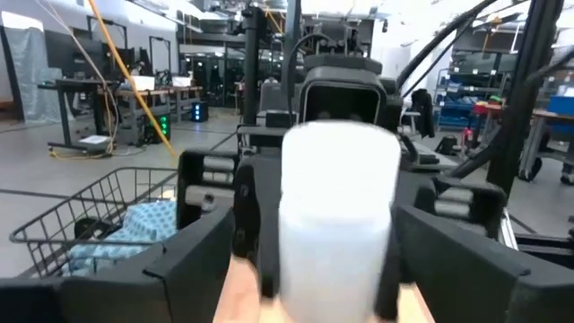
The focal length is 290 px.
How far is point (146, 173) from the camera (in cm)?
319.2
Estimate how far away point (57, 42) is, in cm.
338.1
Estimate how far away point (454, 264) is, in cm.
7.5
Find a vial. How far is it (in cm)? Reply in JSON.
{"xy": [341, 215], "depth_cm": 8.1}
